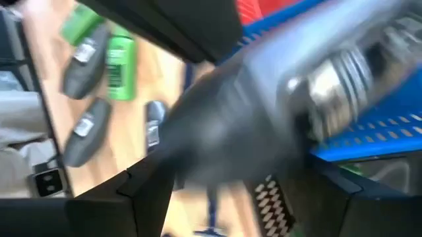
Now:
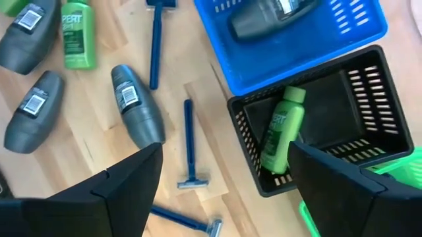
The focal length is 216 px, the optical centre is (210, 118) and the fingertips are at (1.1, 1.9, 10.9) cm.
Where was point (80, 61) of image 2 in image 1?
[120, 94]
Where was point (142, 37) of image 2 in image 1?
[175, 72]
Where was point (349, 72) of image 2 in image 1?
out of view
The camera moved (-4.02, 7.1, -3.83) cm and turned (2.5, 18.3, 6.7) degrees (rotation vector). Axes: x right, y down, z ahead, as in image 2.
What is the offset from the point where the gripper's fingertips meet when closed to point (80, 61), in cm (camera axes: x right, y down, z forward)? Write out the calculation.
In image 1: (120, 94)
Lens distortion: small
Corrected for the turn = (120, 94) rotated by (-2.5, -18.3, -6.7) degrees = (21, 117)
Parallax in x = 21 - 80 = -59 px
Pixels from centre = 21 - 210 = -189 px
Depth = (focal length * move right - pixels from centre * move ahead) / parallax = (216 * (-4.02) - (-189) * (-3.83)) / (-59) = (-868.32 - 723.87) / (-59) = -1592.19 / (-59) = 27.0 cm
Right of the camera = (x - centre x) * depth / focal length = (80 - 210) * 27.0 / 216 = -16.2 cm
Down from the camera = (y - centre y) * depth / focal length = (61 - 118) * 27.0 / 216 = -7.1 cm
Offset = (right, down, depth) - fingertips = (-16.2, -7.1, 27.0) - (1.1, 1.9, 10.9) = (-17.3, -9.0, 16.1) cm
Between the fingers? no
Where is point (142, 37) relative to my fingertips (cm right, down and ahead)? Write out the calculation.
In image 1: (175, 72)
Lens distortion: small
Corrected for the turn = (175, 72) rotated by (-2.5, -18.3, -6.7) degrees = (93, 86)
Parallax in x = 93 - 142 = -49 px
Pixels from centre = 93 - 210 = -117 px
Depth = (focal length * move right - pixels from centre * move ahead) / parallax = (216 * (-4.02) - (-117) * (-3.83)) / (-49) = (-868.32 - 448.11) / (-49) = -1316.43 / (-49) = 26.9 cm
Right of the camera = (x - centre x) * depth / focal length = (142 - 210) * 26.9 / 216 = -8.5 cm
Down from the camera = (y - centre y) * depth / focal length = (37 - 118) * 26.9 / 216 = -10.1 cm
Offset = (right, down, depth) - fingertips = (-8.5, -10.1, 26.9) - (1.1, 1.9, 10.9) = (-9.6, -12.0, 16.0) cm
Between the fingers? no
